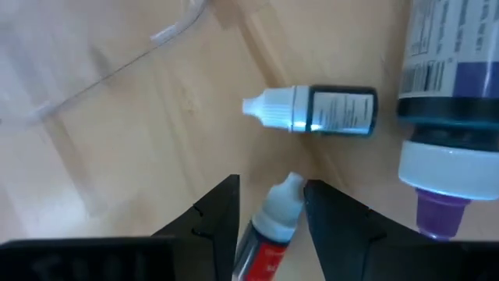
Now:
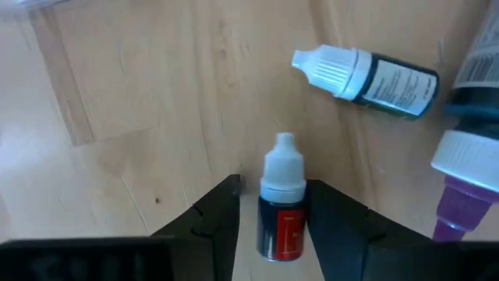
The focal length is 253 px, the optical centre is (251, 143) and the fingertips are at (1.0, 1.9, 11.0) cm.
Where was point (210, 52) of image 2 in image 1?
[179, 114]
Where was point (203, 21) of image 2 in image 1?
[169, 91]
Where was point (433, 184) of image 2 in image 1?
[408, 194]
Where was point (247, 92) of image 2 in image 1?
[216, 140]
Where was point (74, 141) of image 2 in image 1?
[90, 212]
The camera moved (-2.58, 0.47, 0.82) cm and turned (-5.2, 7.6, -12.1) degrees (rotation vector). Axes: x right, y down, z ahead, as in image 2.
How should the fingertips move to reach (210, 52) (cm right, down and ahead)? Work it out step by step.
In image 1: (179, 114)
Lens distortion: small
Corrected for the turn = (179, 114) rotated by (5.2, -7.6, 12.1) degrees = (151, 69)
Parallax in x = 151 - 210 = -59 px
Pixels from centre = 151 - 251 = -100 px
Depth = (focal length * move right - pixels from centre * move ahead) / parallax = (253 * (-2.58) - (-100) * 0.82) / (-59) = (-652.74 - (-82)) / (-59) = -570.74 / (-59) = 9.7 cm
Right of the camera = (x - centre x) * depth / focal length = (210 - 251) * 9.7 / 253 = -1.6 cm
Down from the camera = (y - centre y) * depth / focal length = (52 - 143) * 9.7 / 253 = -3.5 cm
From the fingertips = (right, down, depth) - fingertips = (-1.6, -3.5, 9.7) - (1.0, 1.9, 11.0) = (-2.6, -5.4, -1.3) cm
Would closing now pinch that exact spot? no
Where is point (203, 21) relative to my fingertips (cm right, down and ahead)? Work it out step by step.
In image 1: (169, 91)
Lens distortion: small
Corrected for the turn = (169, 91) rotated by (5.2, -7.6, 12.1) degrees = (144, 42)
Parallax in x = 144 - 203 = -59 px
Pixels from centre = 144 - 251 = -107 px
Depth = (focal length * move right - pixels from centre * move ahead) / parallax = (253 * (-2.58) - (-107) * 0.82) / (-59) = (-652.74 - (-87.74)) / (-59) = -565 / (-59) = 9.6 cm
Right of the camera = (x - centre x) * depth / focal length = (203 - 251) * 9.6 / 253 = -1.8 cm
Down from the camera = (y - centre y) * depth / focal length = (21 - 143) * 9.6 / 253 = -4.6 cm
From the fingertips = (right, down, depth) - fingertips = (-1.8, -4.6, 9.6) - (1.0, 1.9, 11.0) = (-2.8, -6.5, -1.4) cm
Would closing now pinch that exact spot? no
